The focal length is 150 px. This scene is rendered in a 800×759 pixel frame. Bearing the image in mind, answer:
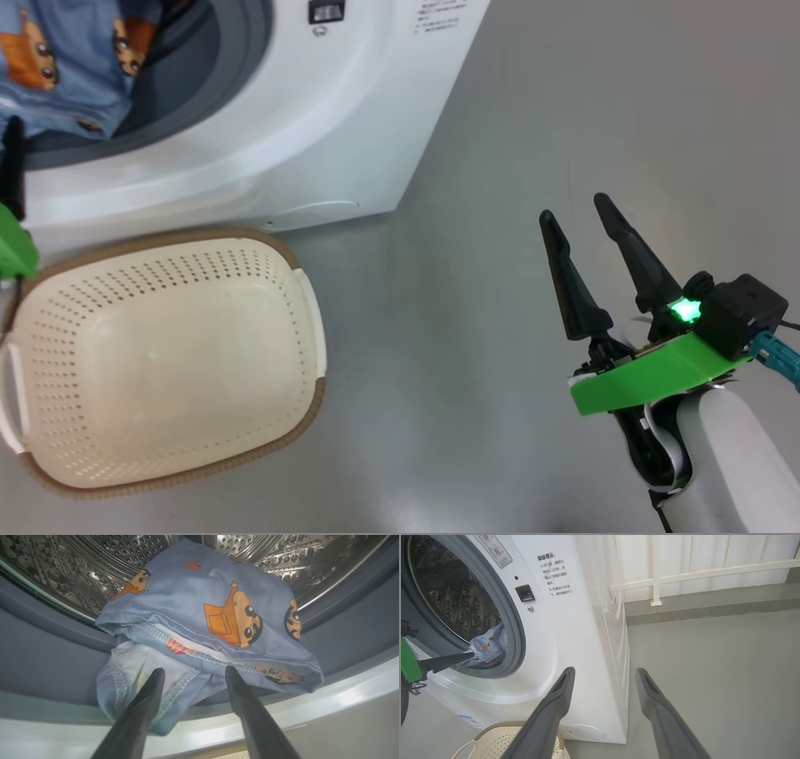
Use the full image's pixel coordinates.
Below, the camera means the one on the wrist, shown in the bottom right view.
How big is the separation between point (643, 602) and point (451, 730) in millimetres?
1218

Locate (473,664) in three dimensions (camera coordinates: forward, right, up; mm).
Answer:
(361, -304, -42)

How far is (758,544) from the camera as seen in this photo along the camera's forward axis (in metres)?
0.74

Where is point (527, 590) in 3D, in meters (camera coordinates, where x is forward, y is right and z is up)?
(0.208, -0.099, 0.078)

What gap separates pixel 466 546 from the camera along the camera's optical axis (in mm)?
184

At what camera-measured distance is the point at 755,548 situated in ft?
2.48

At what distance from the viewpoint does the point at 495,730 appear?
430mm

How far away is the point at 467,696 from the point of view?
0.40 meters

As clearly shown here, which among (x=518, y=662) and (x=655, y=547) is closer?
(x=518, y=662)

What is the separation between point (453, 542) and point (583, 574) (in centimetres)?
17.4

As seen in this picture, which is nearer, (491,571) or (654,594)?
(491,571)

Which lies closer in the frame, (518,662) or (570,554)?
(570,554)

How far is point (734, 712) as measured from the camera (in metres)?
0.44

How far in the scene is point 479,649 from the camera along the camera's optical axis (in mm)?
340

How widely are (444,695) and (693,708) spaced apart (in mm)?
749

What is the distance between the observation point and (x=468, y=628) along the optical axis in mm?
481

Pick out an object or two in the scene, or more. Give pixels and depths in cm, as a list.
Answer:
- white railing (657, 572): 87.9 cm
- basket (495, 737): 43.5 cm
- washing machine (576, 628): 21.6 cm

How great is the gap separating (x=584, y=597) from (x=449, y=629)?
416mm
